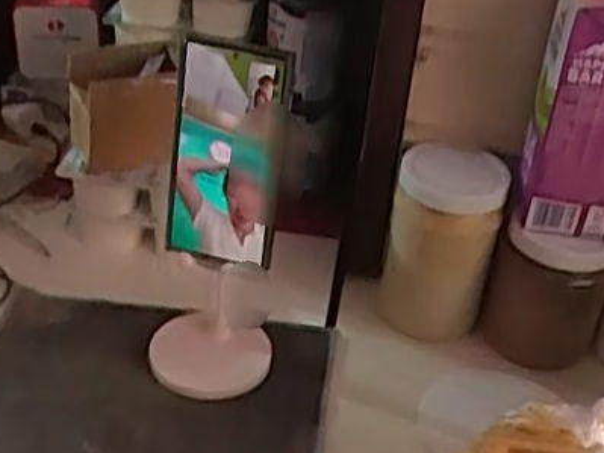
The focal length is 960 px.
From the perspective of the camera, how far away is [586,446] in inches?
20.54

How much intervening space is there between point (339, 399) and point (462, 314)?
0.15 meters

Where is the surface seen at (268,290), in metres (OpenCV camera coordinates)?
(-0.029, 0.055, 0.834)

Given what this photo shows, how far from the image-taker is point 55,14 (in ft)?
3.31

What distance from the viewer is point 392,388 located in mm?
769

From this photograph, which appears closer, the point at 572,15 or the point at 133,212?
the point at 572,15

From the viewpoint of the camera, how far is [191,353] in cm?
76.4

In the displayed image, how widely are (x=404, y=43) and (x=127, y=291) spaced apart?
35.2 cm

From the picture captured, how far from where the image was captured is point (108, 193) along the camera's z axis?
0.86 meters

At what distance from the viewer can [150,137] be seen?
0.80 metres

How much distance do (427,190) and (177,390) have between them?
247 mm

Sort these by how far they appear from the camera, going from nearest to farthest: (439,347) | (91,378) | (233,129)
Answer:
(233,129), (91,378), (439,347)

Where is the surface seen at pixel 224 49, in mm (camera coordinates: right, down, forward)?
(-53, -121, 655)

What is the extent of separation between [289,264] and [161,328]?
6.89 inches

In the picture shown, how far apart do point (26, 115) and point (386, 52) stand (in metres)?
0.39

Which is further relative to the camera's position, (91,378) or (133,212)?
(133,212)

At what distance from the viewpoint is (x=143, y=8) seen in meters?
0.92

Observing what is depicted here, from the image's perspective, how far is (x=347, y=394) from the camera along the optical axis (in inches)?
29.58

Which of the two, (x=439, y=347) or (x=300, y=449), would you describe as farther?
(x=439, y=347)

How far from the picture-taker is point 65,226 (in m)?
0.90

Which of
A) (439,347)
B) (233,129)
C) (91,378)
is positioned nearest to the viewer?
(233,129)

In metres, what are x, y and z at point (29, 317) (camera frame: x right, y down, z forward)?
(-0.220, 0.073, 0.787)

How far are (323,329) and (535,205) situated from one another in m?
0.20
